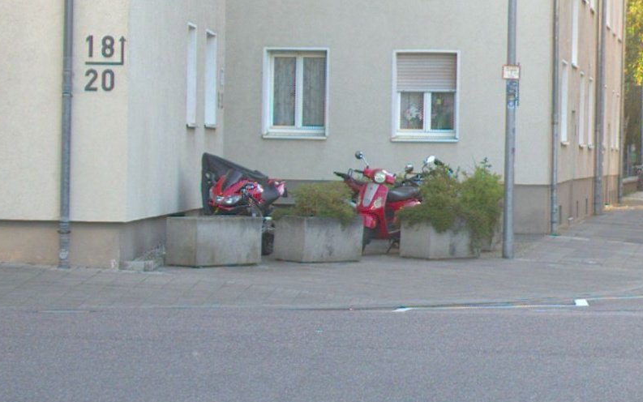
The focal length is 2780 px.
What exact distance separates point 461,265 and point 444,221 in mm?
1399

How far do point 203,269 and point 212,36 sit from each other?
5.96 m

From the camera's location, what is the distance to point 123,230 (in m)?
32.7

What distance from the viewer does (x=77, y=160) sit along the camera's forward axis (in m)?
32.6

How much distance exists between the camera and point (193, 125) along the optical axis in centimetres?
3664

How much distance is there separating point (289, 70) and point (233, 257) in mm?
15866

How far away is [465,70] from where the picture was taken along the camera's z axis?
49.0 m

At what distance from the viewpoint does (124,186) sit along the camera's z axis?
107 feet

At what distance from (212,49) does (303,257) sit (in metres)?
5.40

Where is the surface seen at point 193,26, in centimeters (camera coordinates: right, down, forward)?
(-167, -227, 3642)

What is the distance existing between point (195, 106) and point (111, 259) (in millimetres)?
4513

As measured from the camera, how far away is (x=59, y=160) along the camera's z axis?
3260 centimetres

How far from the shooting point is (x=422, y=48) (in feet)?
160

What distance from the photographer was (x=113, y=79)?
32.5 meters

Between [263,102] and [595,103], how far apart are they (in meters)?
7.91

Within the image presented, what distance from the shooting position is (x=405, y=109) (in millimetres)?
48871

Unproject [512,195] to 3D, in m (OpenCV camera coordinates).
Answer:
(2.79, -0.07, 40.52)

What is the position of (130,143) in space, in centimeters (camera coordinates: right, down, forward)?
(-223, -68, 3252)
